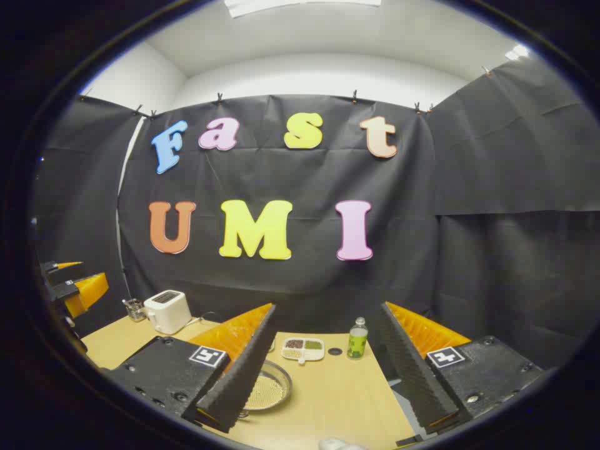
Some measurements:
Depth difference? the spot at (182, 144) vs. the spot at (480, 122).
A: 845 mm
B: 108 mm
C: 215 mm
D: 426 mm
D
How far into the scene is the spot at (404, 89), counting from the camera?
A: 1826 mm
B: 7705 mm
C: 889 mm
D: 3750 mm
C
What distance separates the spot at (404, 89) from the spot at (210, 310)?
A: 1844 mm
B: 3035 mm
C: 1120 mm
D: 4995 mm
A
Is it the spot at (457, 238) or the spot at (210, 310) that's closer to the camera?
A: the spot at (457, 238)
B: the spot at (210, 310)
A
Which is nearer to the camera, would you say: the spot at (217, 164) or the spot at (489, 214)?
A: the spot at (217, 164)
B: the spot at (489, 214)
B
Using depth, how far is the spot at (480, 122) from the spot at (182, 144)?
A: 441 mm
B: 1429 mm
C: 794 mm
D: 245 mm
B
